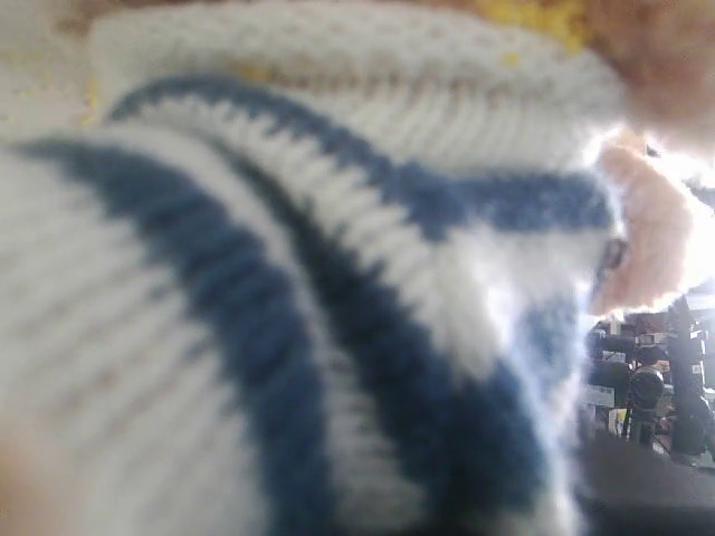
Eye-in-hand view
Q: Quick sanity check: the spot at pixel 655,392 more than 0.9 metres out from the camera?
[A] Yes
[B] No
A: A
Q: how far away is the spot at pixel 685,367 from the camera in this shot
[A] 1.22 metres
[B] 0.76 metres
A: A
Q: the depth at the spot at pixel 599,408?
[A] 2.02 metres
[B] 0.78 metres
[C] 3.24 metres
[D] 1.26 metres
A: D
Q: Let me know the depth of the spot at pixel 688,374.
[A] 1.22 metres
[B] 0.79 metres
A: A
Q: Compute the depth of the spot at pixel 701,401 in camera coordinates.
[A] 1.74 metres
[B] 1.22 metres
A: B
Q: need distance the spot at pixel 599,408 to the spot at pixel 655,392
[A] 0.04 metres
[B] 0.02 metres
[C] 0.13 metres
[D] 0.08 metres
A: C
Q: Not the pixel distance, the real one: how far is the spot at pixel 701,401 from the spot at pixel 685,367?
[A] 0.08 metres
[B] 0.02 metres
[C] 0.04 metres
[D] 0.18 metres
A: A
